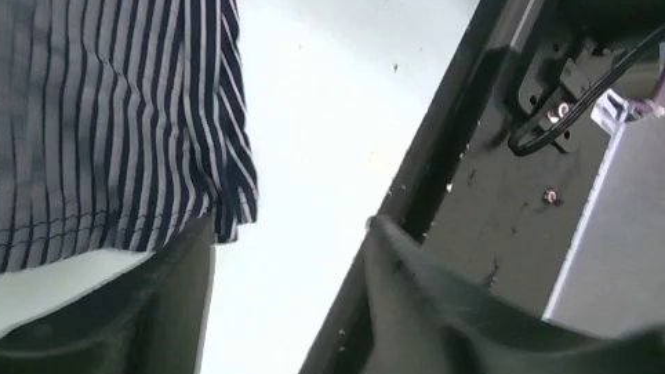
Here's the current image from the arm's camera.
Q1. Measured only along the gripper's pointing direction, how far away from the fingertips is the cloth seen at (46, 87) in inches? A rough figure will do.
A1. 3 inches

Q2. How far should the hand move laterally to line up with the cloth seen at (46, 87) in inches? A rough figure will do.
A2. 4 inches to the left

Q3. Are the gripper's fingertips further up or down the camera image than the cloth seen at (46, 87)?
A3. down

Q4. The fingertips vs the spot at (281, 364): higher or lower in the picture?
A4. higher

